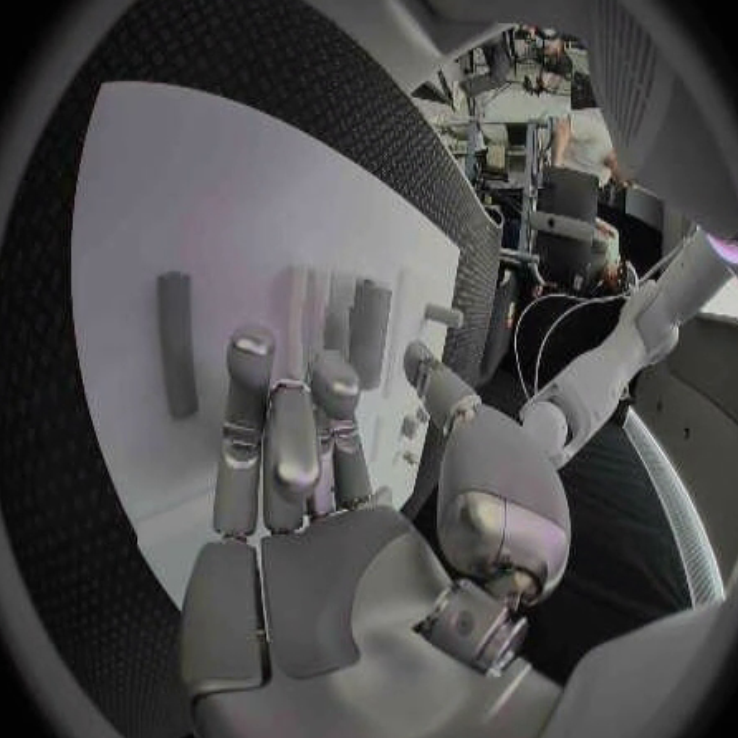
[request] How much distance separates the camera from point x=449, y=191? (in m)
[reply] ~0.244 m
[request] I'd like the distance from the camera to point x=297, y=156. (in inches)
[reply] ~3.9 in
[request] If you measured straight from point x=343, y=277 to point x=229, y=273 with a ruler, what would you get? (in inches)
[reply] ~3.0 in
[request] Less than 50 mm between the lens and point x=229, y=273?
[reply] no
